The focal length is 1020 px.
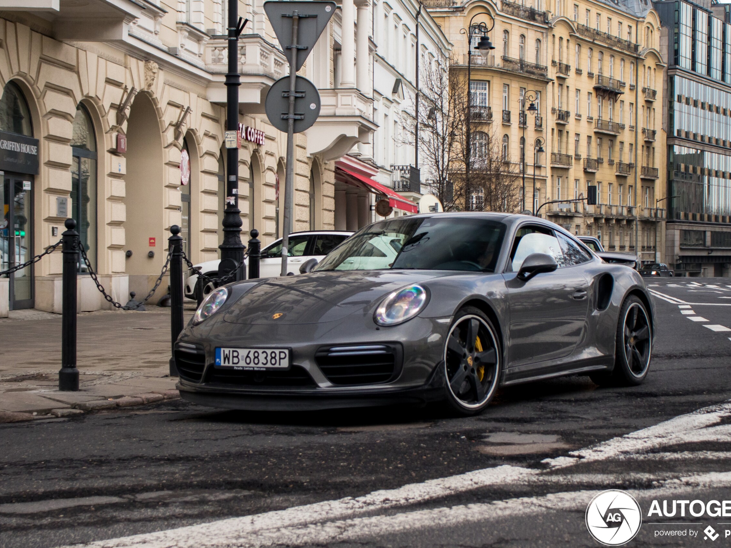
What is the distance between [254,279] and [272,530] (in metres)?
3.83

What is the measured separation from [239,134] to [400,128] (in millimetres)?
26575

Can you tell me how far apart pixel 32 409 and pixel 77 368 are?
3.84ft

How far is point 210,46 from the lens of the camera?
2282 cm

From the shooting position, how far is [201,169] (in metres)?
22.6

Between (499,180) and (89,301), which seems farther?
(499,180)

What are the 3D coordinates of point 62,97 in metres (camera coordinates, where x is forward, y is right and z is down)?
(16.55, -4.87, -2.84)

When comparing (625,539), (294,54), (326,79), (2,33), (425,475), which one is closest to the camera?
(625,539)

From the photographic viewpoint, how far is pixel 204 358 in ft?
19.4

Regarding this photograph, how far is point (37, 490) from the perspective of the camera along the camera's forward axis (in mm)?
4166

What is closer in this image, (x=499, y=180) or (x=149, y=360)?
(x=149, y=360)

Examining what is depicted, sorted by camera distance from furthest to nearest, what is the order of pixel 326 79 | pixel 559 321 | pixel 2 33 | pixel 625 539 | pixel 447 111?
pixel 447 111 > pixel 326 79 > pixel 2 33 > pixel 559 321 > pixel 625 539

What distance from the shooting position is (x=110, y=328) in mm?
13955

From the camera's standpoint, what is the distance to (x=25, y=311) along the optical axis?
15.6 m

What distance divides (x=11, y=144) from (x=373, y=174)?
2794 cm

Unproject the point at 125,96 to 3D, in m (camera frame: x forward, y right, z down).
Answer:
(18.93, -4.41, -3.27)

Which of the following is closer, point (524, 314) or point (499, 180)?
point (524, 314)

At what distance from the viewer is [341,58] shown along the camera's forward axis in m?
31.7

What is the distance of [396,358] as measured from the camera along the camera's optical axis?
218 inches

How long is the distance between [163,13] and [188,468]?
1673 cm

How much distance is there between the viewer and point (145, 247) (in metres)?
20.8

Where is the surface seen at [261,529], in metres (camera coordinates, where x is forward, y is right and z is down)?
(3.46, -0.35, 0.86)

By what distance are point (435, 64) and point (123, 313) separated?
43.7m
